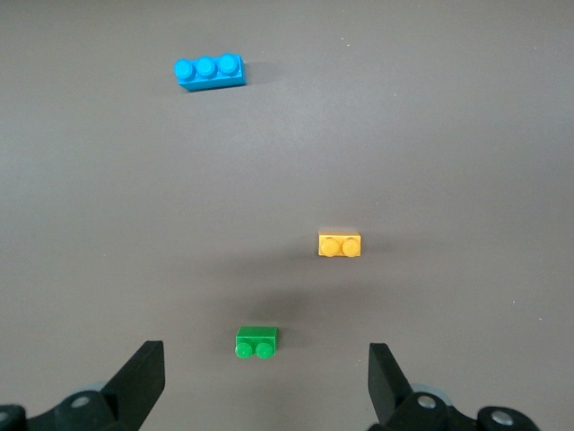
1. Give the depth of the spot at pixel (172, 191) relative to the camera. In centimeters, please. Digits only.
55.5
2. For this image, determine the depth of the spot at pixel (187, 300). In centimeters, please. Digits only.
58.1
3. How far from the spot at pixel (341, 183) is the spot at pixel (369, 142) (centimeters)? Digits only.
7.6
